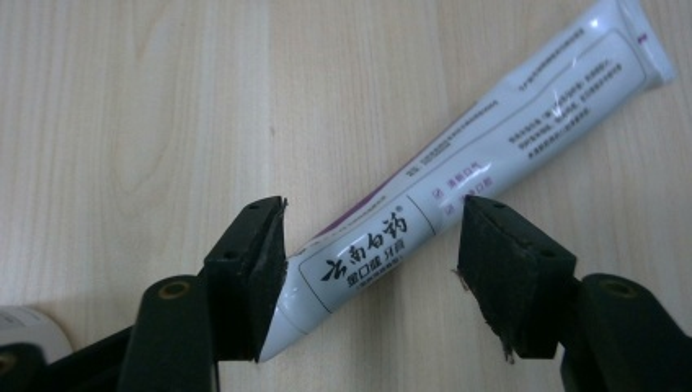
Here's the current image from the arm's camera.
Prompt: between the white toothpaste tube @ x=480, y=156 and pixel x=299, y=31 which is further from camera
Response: pixel x=299, y=31

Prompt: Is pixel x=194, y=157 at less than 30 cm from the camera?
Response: yes

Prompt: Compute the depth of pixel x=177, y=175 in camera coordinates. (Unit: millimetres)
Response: approx. 161 mm

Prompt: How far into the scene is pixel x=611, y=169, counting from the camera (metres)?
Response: approx. 0.14 m

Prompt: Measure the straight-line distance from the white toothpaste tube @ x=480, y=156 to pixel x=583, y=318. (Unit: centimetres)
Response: approx. 7 cm

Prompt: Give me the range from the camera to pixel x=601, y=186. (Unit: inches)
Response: approx. 5 in

